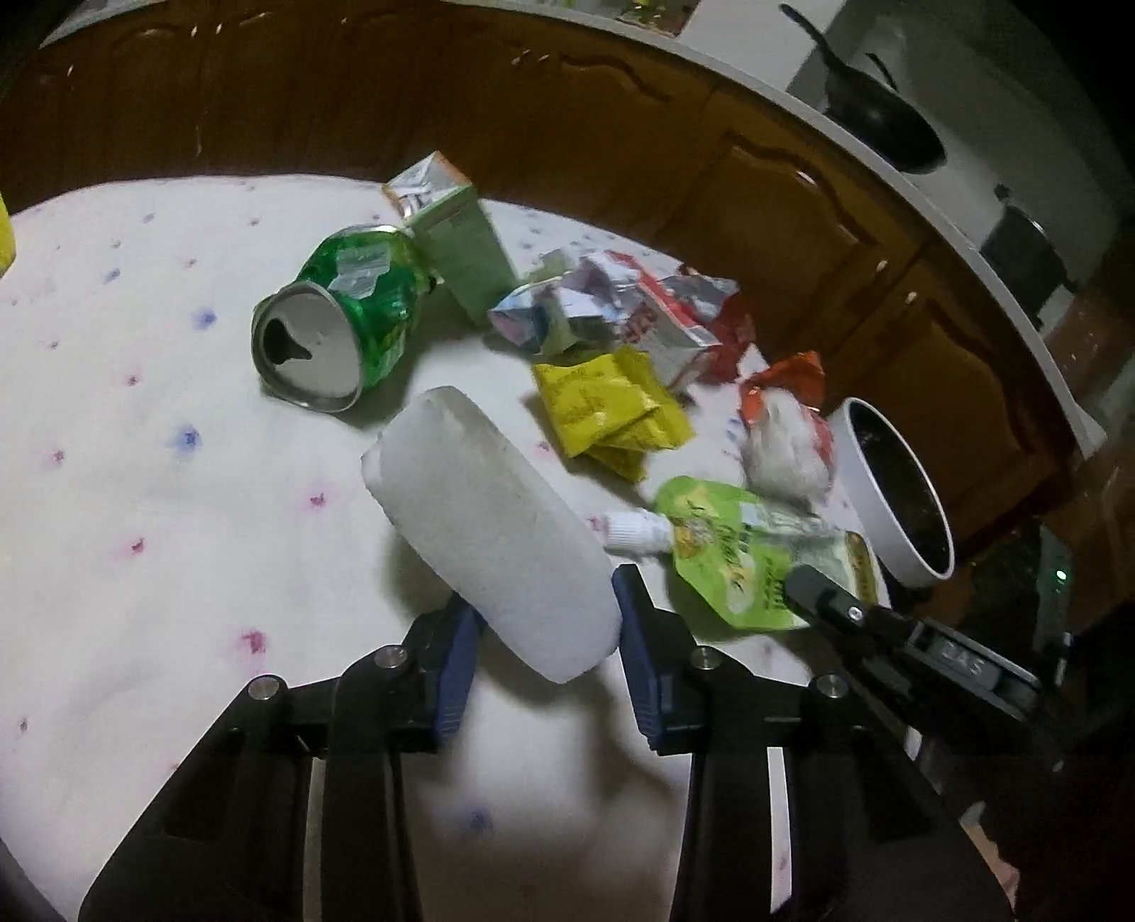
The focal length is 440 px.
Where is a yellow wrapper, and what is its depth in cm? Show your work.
Position in the image: (593, 398)
Edge pixels: (548, 415), (623, 370)
Apparent span = sqrt((623 - 548)^2 + (415 - 370)^2) = 87 px
Real span: about 3.7 cm
Depth = focal length * real span / apparent span = 440 * 3.7 / 87 = 18.7 cm
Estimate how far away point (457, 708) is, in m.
0.080
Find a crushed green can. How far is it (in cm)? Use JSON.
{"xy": [333, 331], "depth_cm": 13.6}
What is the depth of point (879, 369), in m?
0.574
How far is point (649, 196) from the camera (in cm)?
73.4
